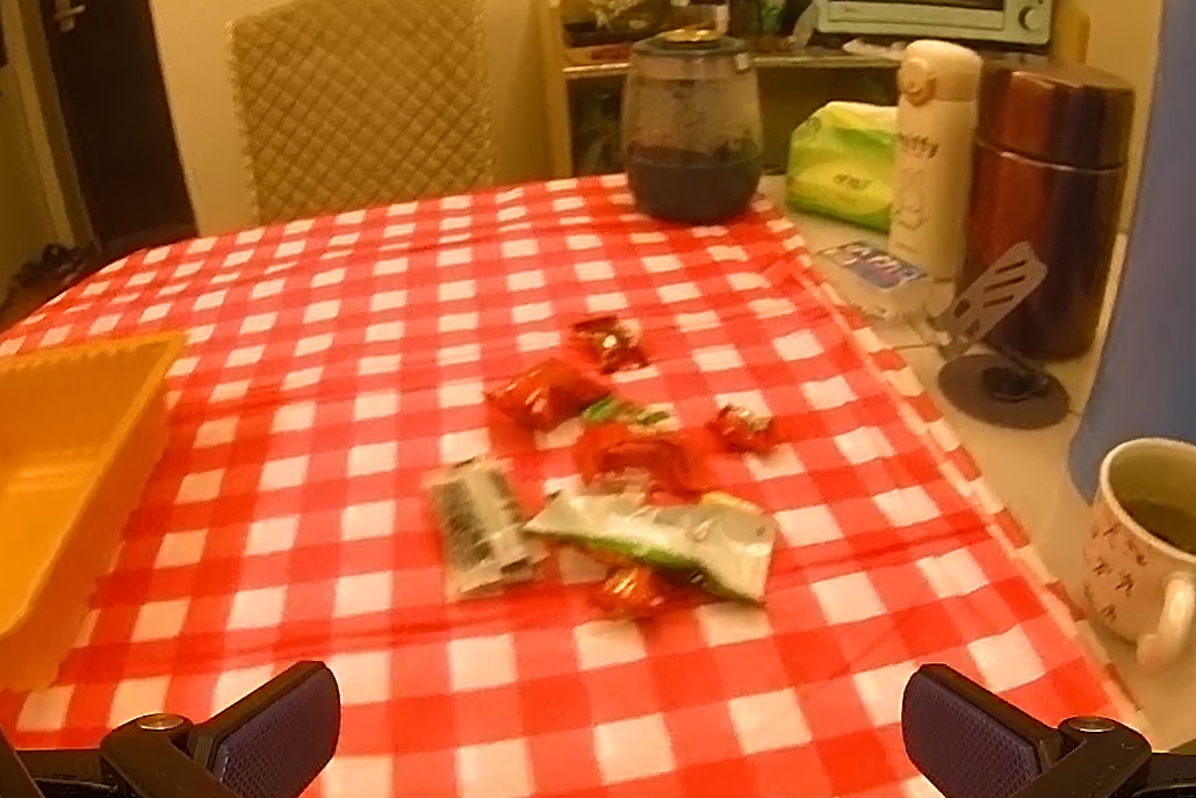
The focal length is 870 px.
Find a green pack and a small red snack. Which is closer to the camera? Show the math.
Green pack: at (838, 174), depth ~ 74.6 cm
Small red snack: at (548, 389), depth ~ 49.7 cm
Compare the depths: 49.7 < 74.6
Answer: small red snack
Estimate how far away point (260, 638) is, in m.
0.38
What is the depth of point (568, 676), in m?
0.36
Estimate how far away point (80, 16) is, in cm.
255.2
